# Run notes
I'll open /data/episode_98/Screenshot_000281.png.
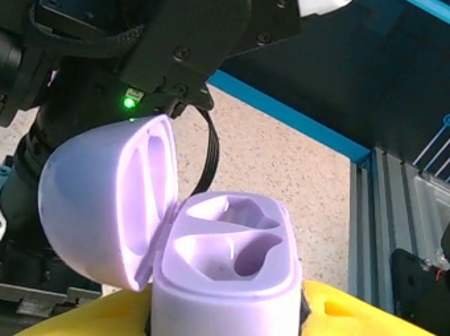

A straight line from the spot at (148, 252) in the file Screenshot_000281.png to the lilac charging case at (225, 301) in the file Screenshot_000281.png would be 1.9 cm long.
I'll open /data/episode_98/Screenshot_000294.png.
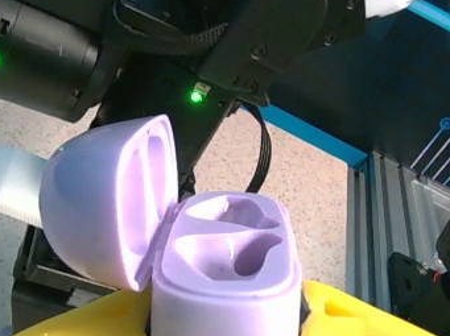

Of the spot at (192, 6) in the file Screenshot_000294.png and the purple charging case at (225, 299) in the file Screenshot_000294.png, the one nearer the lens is the purple charging case at (225, 299) in the file Screenshot_000294.png.
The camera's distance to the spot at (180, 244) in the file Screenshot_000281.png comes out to 7.4 cm.
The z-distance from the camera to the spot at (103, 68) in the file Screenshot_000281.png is 20.4 cm.
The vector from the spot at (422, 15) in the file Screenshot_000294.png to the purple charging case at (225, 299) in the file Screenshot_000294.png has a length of 65.7 cm.
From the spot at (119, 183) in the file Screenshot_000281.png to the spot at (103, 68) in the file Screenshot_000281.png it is 14.7 cm.
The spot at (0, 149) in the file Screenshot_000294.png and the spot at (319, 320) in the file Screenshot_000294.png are 21.6 cm apart.
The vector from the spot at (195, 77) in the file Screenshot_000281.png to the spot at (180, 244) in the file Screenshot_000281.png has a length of 13.0 cm.
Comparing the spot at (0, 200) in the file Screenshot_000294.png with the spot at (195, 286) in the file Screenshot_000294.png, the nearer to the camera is the spot at (195, 286) in the file Screenshot_000294.png.
